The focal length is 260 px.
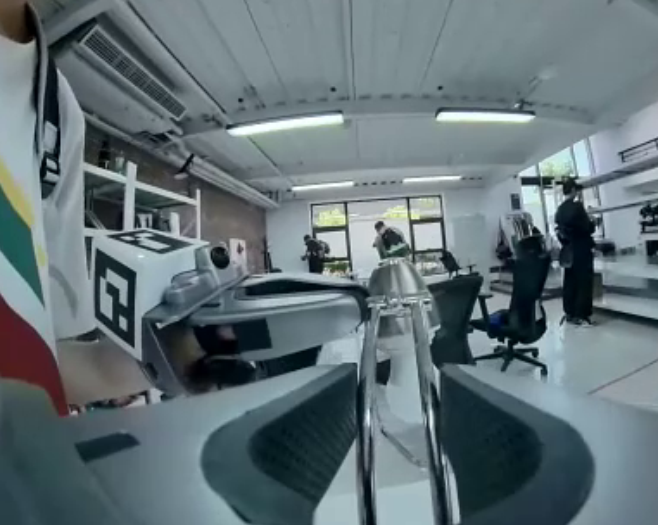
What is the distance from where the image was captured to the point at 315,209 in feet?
15.494

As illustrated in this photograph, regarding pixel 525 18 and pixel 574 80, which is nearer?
pixel 525 18

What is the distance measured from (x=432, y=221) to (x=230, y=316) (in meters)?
4.721

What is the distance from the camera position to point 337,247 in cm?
468.9

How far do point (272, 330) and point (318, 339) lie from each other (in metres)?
0.030

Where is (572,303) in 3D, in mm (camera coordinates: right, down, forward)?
(2818, 571, 2252)

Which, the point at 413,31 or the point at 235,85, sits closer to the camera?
the point at 413,31

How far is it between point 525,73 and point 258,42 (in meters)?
2.645

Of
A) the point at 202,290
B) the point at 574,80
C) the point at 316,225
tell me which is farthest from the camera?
the point at 316,225

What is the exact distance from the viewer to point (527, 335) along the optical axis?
1654 millimetres

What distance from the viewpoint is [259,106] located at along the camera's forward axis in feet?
9.276

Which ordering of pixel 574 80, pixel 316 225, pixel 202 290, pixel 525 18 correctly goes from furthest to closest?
pixel 316 225 > pixel 574 80 > pixel 525 18 > pixel 202 290

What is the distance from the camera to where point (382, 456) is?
1399 millimetres

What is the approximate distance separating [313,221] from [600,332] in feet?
14.979

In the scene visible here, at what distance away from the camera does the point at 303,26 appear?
5.360ft

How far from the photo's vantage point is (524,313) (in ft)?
5.445

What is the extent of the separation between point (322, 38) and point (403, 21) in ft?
2.236

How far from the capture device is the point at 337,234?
15.340 ft

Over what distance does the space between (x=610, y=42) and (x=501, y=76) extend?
3.879 ft

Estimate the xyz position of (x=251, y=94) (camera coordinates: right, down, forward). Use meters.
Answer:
(-0.924, -1.775, 2.566)

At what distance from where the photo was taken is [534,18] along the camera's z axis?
1114mm

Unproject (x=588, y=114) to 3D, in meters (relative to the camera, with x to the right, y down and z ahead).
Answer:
(3.457, -2.036, 2.123)
